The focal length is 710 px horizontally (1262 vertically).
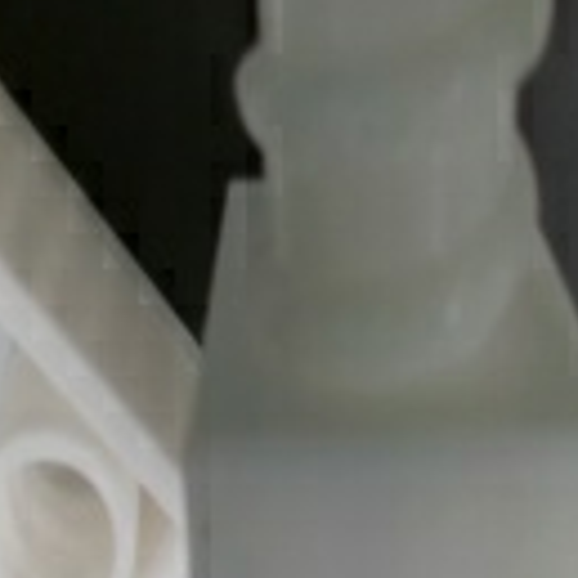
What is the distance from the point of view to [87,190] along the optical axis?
0.527 ft

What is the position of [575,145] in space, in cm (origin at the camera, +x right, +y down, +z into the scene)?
(6.7, -1.9, 16.3)

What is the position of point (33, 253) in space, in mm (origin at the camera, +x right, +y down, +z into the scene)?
(-49, -4, 138)

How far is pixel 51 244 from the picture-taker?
5.65 inches

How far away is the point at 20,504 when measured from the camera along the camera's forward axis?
0.534 feet

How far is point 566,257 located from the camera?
0.564 ft

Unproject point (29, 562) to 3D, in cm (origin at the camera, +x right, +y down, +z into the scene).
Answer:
(-5.9, 3.5, 16.4)

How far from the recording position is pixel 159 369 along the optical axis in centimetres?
15.4

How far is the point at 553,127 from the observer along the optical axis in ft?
0.531

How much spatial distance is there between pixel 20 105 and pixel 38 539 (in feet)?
0.182

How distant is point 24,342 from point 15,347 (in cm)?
3.7

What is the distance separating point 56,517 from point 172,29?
0.229ft

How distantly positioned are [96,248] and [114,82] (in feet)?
0.067

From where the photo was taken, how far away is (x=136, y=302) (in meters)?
0.159

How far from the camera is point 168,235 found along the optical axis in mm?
165

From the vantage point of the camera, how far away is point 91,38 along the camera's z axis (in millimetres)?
151

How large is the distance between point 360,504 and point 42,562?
0.117 meters

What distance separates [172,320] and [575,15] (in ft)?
0.325
